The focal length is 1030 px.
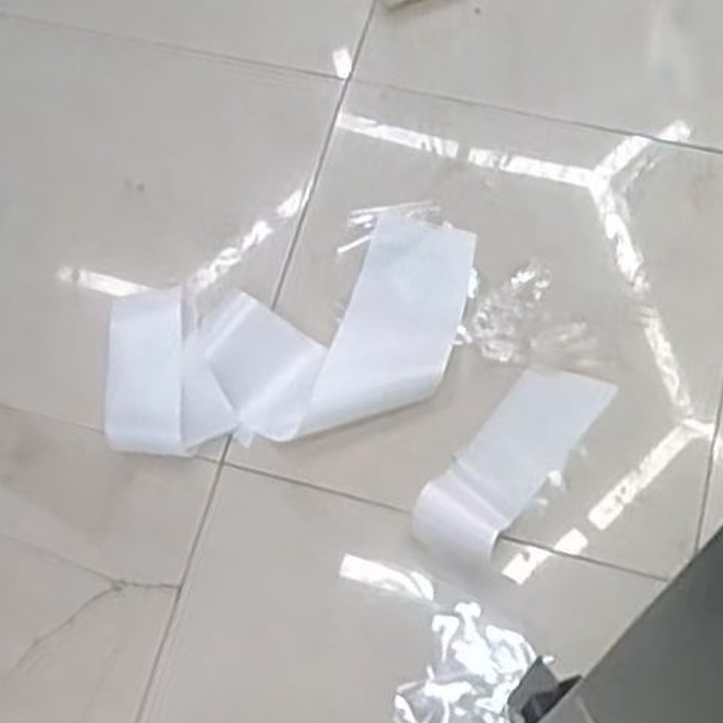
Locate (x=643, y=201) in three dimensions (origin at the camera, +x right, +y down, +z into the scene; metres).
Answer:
(0.366, -0.208, 1.327)

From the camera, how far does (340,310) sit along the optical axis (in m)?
1.278

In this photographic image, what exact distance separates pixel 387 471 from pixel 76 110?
0.713 metres

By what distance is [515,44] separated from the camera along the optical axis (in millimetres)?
1415

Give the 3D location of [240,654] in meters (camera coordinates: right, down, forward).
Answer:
(-0.143, 0.348, 1.224)

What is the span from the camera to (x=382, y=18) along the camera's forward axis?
4.475ft

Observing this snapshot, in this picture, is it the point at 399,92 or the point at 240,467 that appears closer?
the point at 240,467

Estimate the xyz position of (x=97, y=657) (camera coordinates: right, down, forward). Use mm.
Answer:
(-305, 341, 1191)

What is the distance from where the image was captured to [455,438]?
1.250 metres

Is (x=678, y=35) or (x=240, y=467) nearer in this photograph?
(x=240, y=467)

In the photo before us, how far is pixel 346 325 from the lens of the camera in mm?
1271

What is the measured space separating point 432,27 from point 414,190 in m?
0.237

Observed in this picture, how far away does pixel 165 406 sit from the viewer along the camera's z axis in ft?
3.956

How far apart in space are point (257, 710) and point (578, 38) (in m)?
0.984

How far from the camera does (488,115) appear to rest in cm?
139.1

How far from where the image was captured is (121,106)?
1.509m

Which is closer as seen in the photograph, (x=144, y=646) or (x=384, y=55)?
(x=144, y=646)

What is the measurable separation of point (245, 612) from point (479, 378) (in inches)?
15.54

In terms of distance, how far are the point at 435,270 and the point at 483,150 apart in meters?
0.184

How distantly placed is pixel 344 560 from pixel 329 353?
0.823 feet

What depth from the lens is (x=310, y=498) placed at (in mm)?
1235
